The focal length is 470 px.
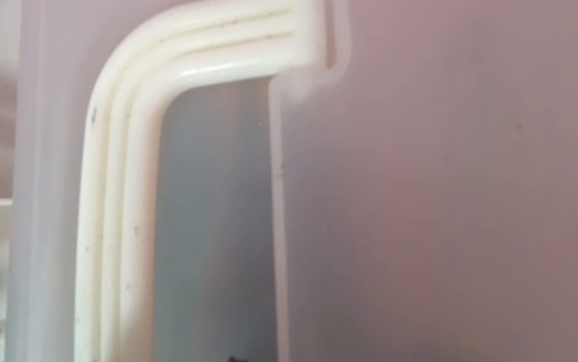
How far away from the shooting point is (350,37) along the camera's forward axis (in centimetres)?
10.4

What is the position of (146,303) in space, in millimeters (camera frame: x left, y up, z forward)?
(31, -24, 99)

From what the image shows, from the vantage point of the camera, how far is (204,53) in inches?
3.73

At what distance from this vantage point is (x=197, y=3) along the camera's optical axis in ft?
0.31

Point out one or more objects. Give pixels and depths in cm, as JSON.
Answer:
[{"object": "white handle", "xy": [241, 23], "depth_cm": 9.3}]

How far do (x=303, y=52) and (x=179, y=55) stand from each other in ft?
0.08

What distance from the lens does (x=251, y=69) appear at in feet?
0.31

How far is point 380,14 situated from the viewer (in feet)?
0.33

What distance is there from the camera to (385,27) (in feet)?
0.33

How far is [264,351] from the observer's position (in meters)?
0.12

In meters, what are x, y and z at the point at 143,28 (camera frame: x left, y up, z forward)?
(0.030, 0.030, 0.093)

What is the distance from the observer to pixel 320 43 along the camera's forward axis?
9.4cm
